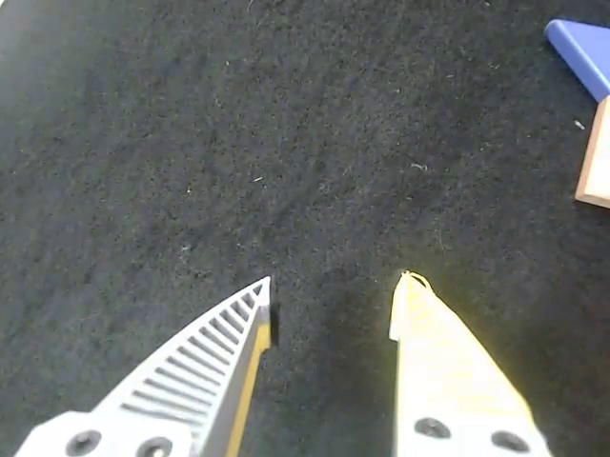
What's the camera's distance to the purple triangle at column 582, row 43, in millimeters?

around 143 mm

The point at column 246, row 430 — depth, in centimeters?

around 14.4 cm

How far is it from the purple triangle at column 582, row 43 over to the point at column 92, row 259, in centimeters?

around 18.9 cm

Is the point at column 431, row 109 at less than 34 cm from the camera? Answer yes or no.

yes

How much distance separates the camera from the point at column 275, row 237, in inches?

around 6.2 in

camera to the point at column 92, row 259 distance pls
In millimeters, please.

around 167 mm

